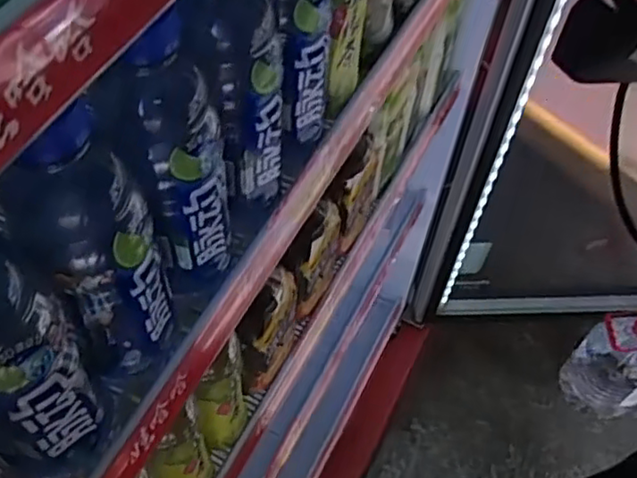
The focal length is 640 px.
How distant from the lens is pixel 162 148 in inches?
13.14

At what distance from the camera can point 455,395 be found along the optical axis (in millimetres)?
1574

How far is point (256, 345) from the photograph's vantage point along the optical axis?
57.6 centimetres

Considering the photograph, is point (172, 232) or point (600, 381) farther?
point (600, 381)

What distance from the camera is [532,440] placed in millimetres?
1535

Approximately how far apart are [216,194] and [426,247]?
0.934 m

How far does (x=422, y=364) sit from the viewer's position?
1.584m

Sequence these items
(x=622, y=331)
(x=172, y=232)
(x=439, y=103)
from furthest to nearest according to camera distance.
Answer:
1. (x=622, y=331)
2. (x=439, y=103)
3. (x=172, y=232)

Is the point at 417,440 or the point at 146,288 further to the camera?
the point at 417,440

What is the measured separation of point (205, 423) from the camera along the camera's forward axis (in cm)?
59.3

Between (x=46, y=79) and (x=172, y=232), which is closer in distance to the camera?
(x=46, y=79)

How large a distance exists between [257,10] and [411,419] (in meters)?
1.312

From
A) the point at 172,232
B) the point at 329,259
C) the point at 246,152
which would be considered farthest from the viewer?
the point at 329,259

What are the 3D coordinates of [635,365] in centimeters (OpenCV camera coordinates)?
(67.1, 27.5, 144.0)

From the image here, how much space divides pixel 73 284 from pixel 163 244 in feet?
0.297

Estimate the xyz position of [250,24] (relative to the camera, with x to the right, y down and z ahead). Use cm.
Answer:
(-3.9, -12.0, 37.2)

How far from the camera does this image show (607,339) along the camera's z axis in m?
1.431

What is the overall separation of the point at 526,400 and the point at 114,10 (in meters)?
1.528

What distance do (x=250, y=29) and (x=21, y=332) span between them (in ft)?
0.695

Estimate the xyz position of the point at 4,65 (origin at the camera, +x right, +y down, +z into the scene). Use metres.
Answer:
(-0.092, -0.051, 0.183)

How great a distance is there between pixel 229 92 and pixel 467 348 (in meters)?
1.325

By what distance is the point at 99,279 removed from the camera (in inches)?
11.89

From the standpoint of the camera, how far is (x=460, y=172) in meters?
1.110
